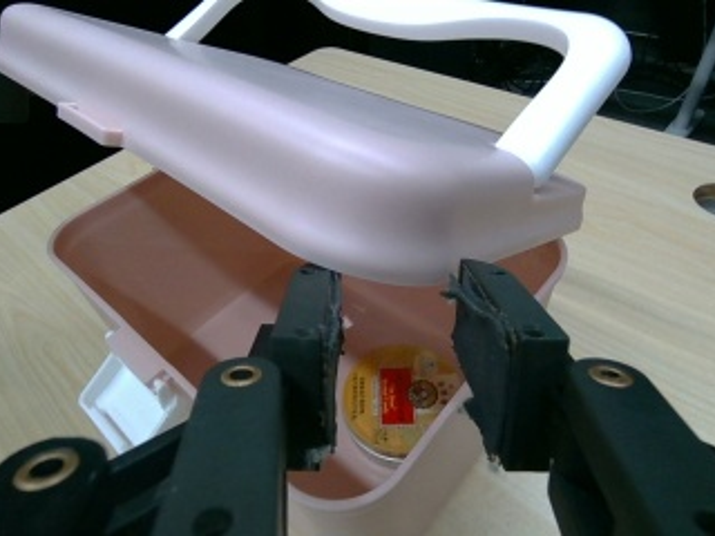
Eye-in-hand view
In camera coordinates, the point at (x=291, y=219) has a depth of 0.092 m.
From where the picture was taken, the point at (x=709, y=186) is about 0.428 m away.
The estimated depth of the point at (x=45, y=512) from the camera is 0.049 m.
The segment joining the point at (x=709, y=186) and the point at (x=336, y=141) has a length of 0.467 m.
